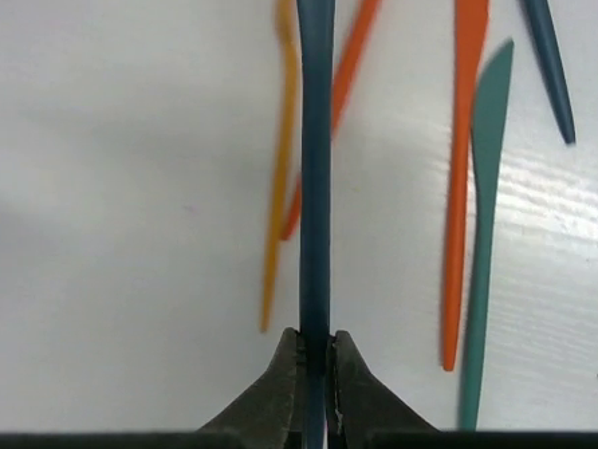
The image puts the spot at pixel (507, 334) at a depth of 22.6 centimetres.
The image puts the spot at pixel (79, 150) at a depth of 25.8 centimetres.
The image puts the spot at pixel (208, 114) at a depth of 24.5 centimetres.
